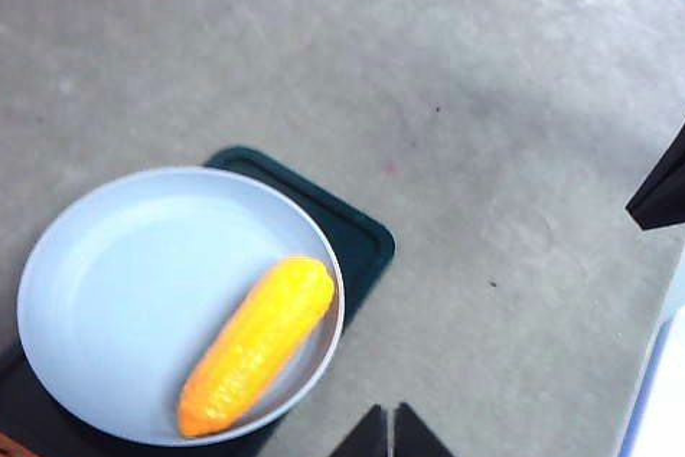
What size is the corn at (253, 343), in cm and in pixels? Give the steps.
Actual span: about 14.1 cm
Edge pixels: (183, 434), (319, 261)
Span in pixels = sqrt((319 - 183)^2 + (434 - 261)^2) = 220 px
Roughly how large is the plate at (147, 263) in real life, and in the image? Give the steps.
Actual span: about 20.4 cm
Edge pixels: (18, 306), (342, 306)
Span in pixels = 342 - 18 = 324 px
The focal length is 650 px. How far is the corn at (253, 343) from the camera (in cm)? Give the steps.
Depth = focal length * actual span / span in pixels = 650 * 14.1 / 220 = 41.7 cm
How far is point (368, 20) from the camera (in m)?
0.67
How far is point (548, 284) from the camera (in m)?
0.53
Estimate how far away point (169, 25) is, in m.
0.61
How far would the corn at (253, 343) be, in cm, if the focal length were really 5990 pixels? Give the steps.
Depth = focal length * actual span / span in pixels = 5990 * 14.1 / 220 = 383.9 cm
